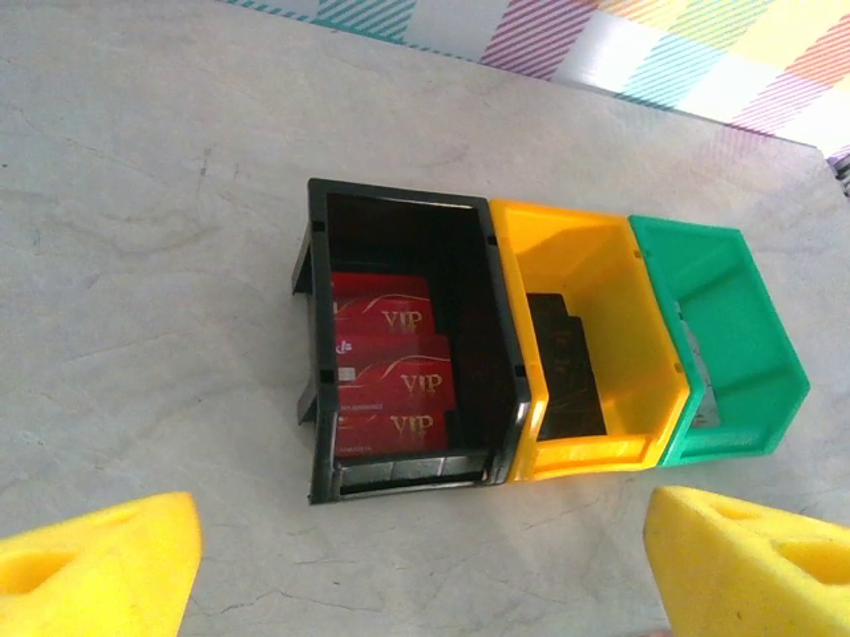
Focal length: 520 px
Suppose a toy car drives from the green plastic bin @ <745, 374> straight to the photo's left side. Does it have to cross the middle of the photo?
yes
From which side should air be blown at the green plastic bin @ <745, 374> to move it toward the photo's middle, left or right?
right
